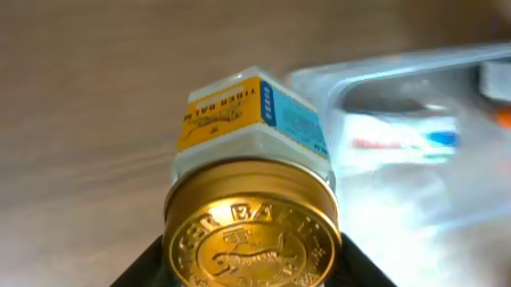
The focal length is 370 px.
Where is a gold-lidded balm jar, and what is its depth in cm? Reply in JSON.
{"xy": [253, 236], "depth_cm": 8.0}
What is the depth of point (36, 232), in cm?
29.3
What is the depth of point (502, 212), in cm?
43.8
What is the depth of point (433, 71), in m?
0.360
